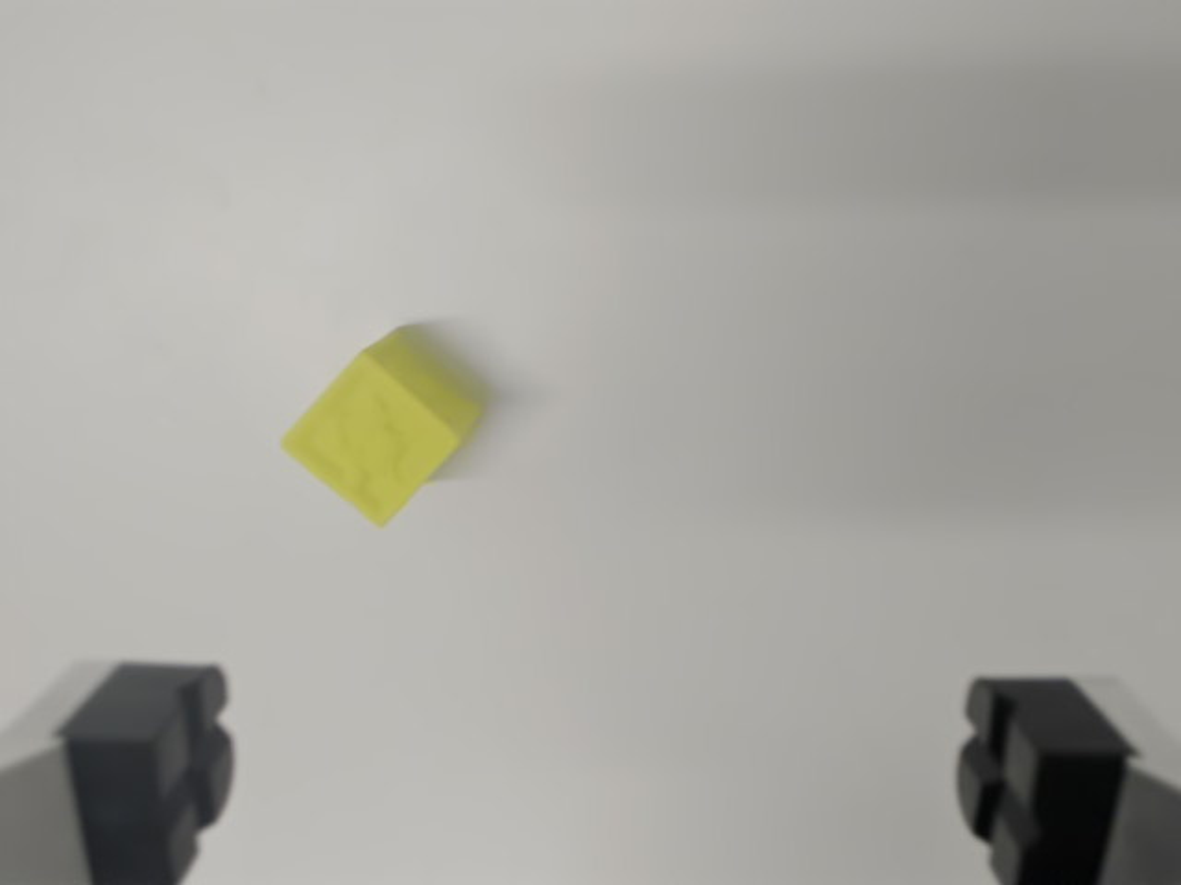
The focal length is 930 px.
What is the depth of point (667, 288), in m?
0.410
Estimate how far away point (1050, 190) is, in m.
0.392
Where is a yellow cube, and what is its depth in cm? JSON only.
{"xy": [386, 423], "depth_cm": 38.0}
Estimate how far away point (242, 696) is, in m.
0.479
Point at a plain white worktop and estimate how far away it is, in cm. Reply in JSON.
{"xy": [775, 277], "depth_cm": 40.7}
